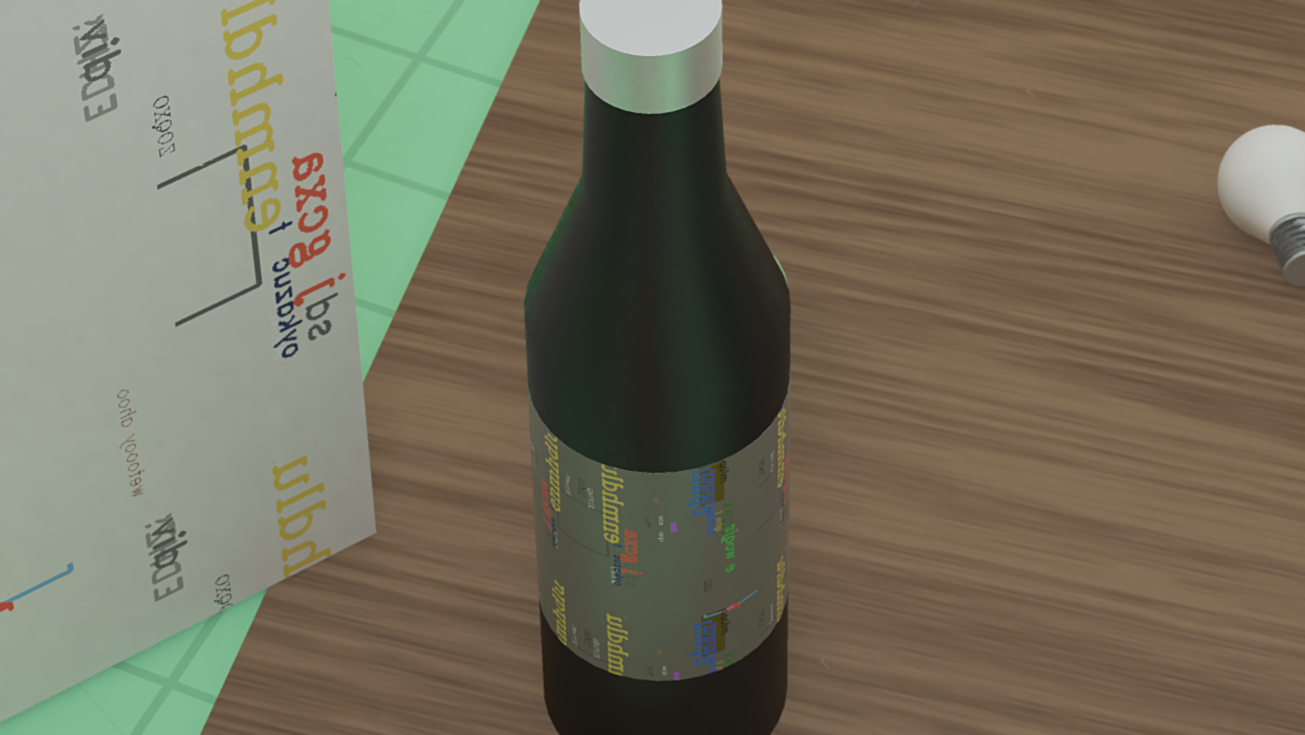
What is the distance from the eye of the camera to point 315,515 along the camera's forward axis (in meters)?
1.210

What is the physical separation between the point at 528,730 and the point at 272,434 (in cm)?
9.6

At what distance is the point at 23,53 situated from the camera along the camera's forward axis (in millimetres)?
1046

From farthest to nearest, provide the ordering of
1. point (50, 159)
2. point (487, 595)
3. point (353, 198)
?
point (353, 198), point (487, 595), point (50, 159)

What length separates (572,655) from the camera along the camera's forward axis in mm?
1154

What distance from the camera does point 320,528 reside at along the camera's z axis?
3.985 feet

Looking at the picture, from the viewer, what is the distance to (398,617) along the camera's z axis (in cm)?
121.2

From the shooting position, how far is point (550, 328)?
3.540 feet

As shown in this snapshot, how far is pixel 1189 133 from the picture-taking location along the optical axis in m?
1.320

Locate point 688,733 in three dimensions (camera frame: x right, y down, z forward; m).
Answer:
(0.009, 0.087, 1.163)

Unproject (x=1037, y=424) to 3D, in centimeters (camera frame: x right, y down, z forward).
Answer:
(9.9, 1.5, 125.1)

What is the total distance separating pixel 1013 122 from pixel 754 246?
263 millimetres

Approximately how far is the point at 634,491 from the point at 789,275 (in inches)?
7.96

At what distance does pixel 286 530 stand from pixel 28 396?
108 millimetres

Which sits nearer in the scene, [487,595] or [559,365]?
[559,365]

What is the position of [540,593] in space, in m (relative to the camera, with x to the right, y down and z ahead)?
(-0.027, 0.054, 1.159)

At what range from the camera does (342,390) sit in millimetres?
1184

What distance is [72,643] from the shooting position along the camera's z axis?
1187 mm

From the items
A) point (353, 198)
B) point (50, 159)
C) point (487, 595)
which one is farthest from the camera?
point (353, 198)

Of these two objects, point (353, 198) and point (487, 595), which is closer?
point (487, 595)

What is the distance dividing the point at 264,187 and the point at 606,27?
13.1 centimetres

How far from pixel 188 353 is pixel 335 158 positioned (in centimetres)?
5.9

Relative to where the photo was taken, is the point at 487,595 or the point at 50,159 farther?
the point at 487,595
